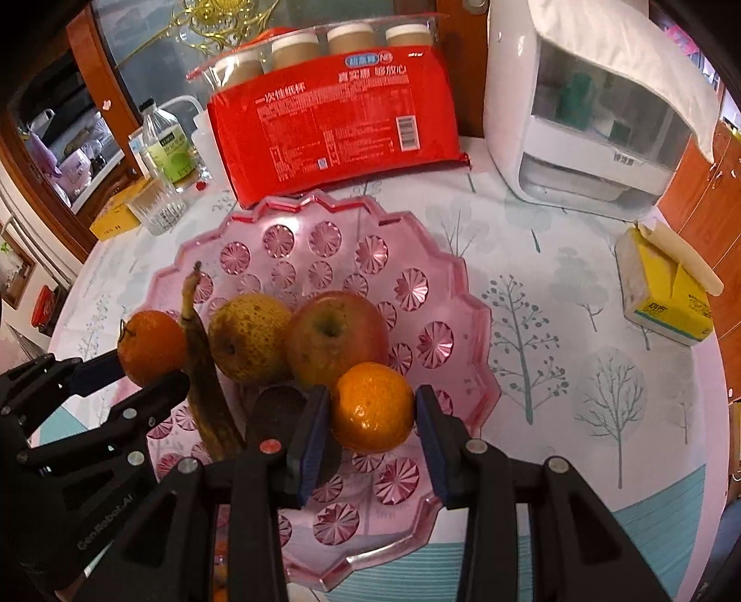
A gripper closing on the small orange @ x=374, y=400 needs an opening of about 3.3 centimeters.
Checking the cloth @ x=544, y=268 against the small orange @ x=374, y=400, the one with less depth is the small orange.
